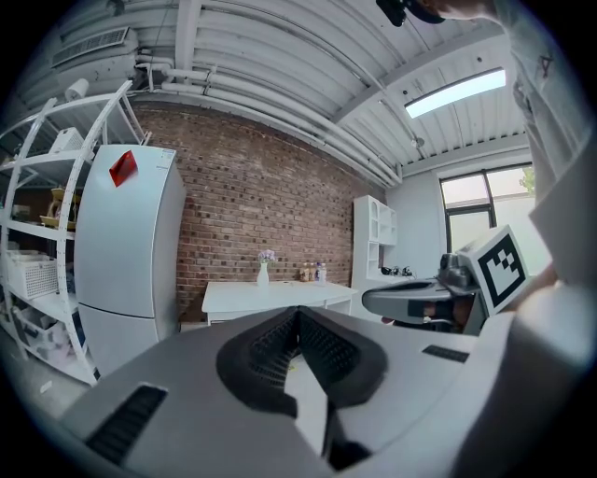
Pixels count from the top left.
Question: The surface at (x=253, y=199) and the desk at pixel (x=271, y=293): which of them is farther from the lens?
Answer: I think the surface at (x=253, y=199).

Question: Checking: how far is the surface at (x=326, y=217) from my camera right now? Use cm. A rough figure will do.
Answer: The surface at (x=326, y=217) sits about 184 cm away.

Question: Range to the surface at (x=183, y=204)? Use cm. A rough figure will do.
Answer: 94 cm, roughly.

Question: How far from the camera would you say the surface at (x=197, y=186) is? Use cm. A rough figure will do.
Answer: About 106 cm from the camera.

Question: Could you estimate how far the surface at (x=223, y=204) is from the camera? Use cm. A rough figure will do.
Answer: Approximately 118 cm.

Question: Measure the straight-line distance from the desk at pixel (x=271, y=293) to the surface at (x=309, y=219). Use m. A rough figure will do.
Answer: Close to 0.98 m.

